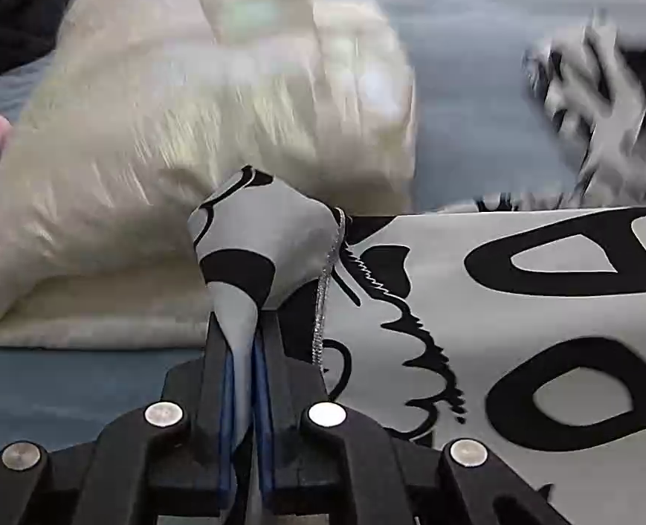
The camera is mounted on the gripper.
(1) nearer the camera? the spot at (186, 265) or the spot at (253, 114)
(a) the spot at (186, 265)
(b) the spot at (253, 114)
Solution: b
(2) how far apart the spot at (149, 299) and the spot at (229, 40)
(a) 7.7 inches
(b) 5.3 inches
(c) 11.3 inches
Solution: b
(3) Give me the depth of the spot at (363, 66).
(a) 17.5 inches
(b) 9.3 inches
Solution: b
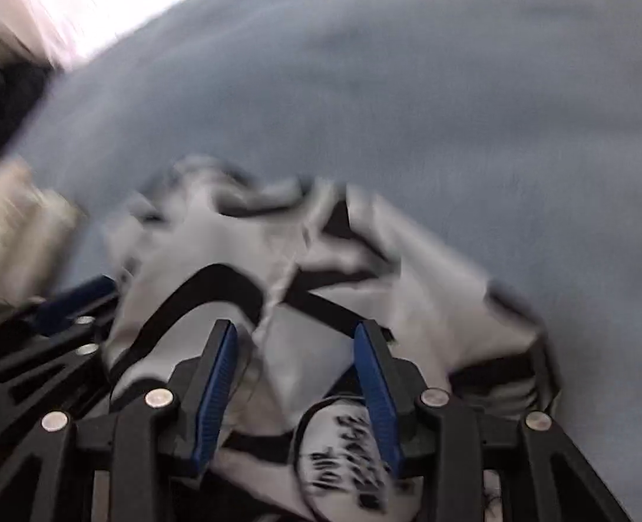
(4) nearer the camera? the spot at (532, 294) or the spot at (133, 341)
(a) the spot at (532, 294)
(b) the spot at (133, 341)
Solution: b
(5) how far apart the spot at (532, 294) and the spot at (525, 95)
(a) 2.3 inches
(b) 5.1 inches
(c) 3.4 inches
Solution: b
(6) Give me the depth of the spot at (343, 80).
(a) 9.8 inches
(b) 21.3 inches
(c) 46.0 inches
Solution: a
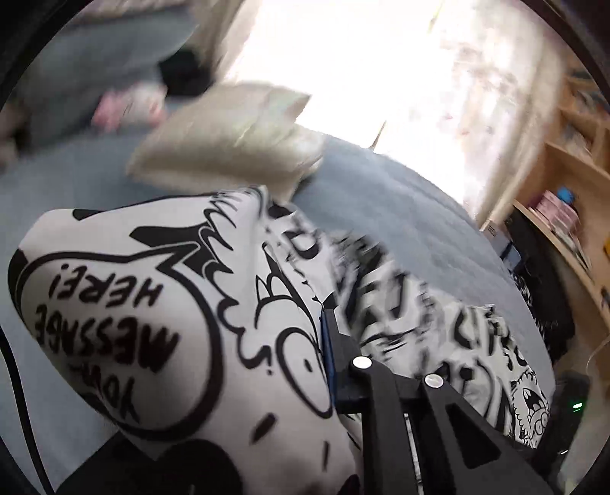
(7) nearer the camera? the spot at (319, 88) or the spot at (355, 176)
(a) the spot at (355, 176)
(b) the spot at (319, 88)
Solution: a
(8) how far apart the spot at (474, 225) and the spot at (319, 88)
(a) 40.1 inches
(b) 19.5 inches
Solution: a
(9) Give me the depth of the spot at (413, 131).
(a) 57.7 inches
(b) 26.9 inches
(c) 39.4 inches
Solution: c
